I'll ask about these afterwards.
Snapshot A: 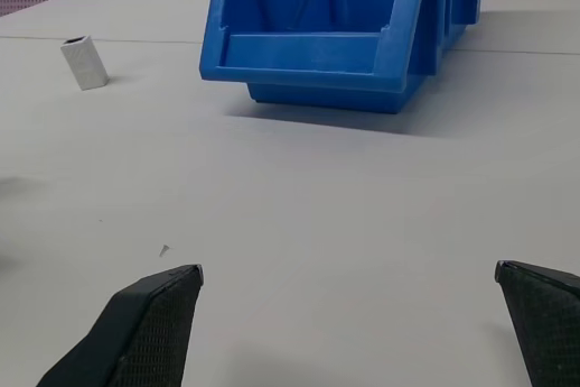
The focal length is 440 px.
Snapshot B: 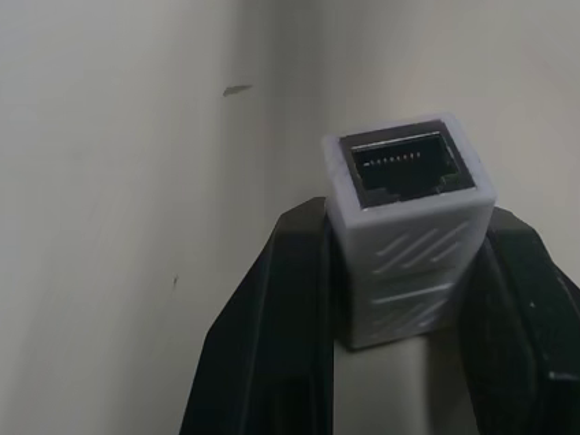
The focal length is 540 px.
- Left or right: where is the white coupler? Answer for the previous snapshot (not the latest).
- left
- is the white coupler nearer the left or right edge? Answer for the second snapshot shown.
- right
